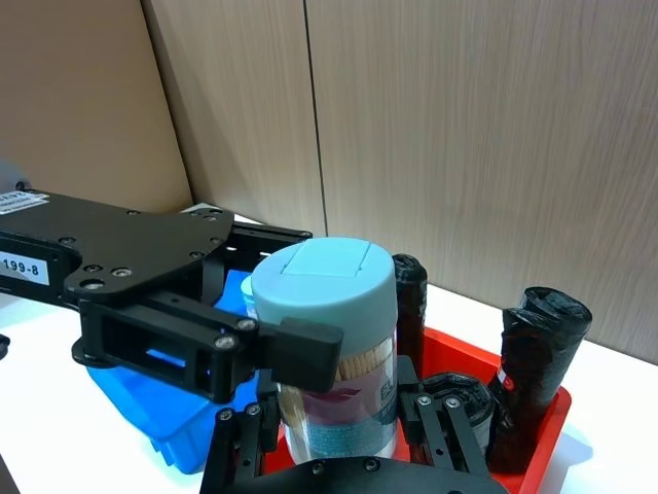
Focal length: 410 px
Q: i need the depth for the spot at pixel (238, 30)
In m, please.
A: That's 0.621 m.
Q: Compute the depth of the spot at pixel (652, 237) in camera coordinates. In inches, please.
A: Looks like 15.1 in.
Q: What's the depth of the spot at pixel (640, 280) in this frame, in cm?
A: Somewhere near 40.6 cm.
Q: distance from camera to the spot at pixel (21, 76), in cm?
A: It's about 63.4 cm away.
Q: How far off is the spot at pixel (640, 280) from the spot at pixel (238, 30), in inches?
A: roughly 24.6 in
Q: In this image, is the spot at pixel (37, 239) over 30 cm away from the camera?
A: no
